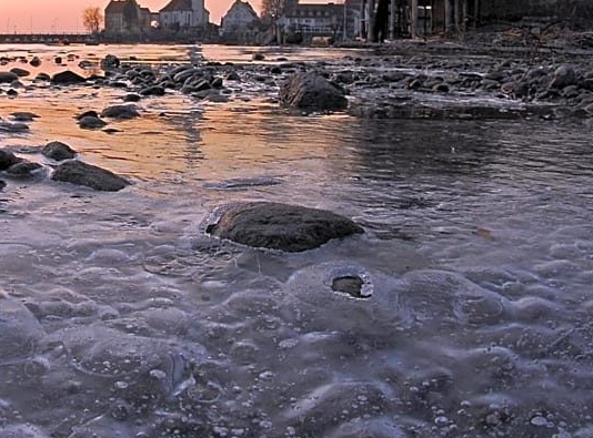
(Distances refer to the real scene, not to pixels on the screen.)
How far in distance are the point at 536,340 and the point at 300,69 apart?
17.3 meters

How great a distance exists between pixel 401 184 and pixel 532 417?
343cm

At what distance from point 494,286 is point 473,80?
1286 cm

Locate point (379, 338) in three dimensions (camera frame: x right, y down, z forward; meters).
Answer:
(0.28, 0.40, 2.85)

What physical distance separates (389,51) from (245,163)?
980 inches

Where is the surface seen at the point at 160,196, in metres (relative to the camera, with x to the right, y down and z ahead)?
(-0.85, -0.14, 5.04)

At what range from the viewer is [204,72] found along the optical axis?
55.8 feet

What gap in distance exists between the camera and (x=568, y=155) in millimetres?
7006

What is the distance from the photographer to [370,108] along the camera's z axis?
11090mm

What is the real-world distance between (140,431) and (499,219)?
297 centimetres

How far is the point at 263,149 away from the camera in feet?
23.6

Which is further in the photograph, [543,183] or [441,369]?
[543,183]

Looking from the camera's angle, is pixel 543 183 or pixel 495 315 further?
pixel 543 183

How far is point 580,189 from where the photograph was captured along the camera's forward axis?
18.2 feet

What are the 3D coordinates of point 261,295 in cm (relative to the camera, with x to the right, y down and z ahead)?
(-14, 30, 324)

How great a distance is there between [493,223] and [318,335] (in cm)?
197

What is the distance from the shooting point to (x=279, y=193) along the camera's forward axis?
5.25 m

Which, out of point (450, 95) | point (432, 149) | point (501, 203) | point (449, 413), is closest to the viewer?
point (449, 413)

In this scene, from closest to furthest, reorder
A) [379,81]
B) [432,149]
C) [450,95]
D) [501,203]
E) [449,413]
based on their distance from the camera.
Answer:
[449,413] → [501,203] → [432,149] → [450,95] → [379,81]

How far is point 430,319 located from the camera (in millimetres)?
3040

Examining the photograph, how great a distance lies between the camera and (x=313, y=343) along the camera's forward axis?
2.80 meters

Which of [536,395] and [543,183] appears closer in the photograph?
[536,395]

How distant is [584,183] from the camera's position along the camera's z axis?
5.74 m
